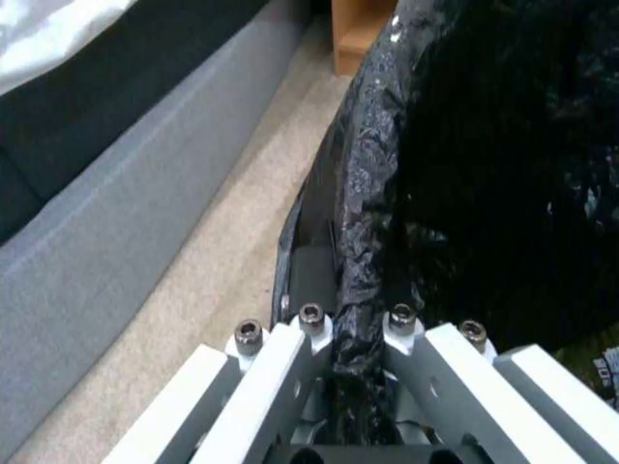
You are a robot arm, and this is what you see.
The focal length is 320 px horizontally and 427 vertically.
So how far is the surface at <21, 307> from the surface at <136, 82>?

273 mm.

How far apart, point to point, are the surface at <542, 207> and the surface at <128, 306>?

558 mm.

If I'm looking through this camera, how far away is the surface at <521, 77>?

161 mm.

